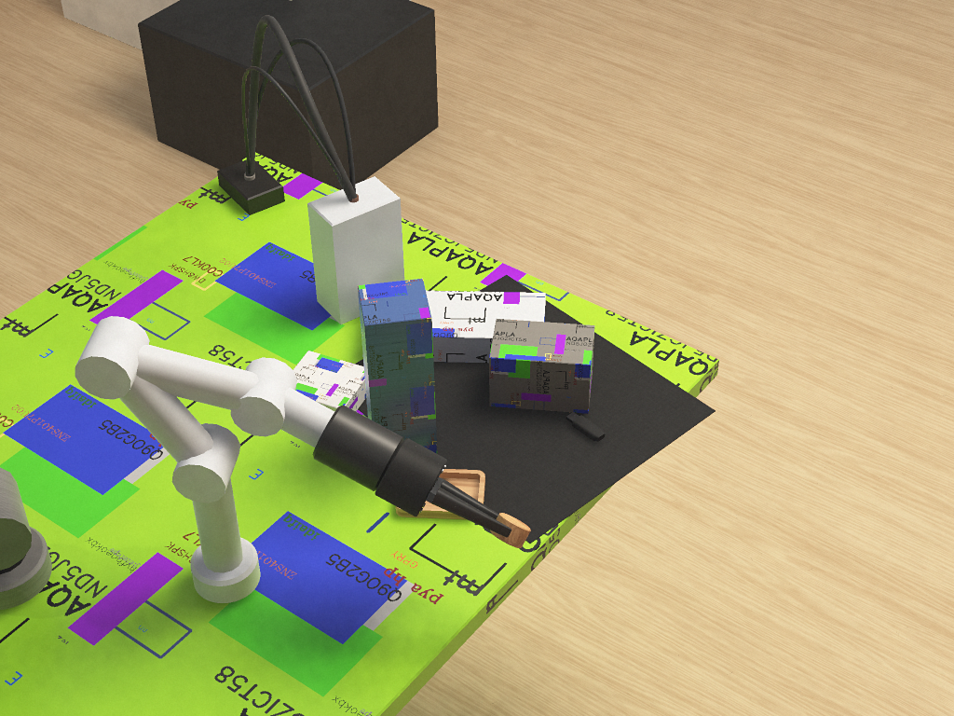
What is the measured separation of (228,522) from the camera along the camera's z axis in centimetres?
157.5

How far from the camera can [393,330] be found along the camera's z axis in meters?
1.660

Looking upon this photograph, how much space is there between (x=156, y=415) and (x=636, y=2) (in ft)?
8.878

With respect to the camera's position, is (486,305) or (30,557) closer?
(30,557)

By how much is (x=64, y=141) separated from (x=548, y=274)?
45.97 inches

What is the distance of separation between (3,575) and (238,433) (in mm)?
325

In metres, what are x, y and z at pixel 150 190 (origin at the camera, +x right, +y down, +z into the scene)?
(-0.695, -0.356, 3.319)

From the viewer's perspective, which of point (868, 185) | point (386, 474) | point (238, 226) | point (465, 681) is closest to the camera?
point (386, 474)

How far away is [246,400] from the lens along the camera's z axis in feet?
4.959

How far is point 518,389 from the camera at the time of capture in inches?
71.89

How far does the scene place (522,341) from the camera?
5.970 ft

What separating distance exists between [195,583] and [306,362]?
0.345 m

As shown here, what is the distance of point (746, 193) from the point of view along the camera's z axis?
10.782 feet

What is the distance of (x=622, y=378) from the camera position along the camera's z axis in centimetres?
188.5

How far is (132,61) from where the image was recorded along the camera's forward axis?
3.722m

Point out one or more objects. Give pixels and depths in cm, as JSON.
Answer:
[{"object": "box", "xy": [399, 359], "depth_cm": 168.8}]

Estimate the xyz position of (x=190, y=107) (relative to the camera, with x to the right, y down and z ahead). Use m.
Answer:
(-0.608, -0.531, 3.311)

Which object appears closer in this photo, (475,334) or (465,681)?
(475,334)
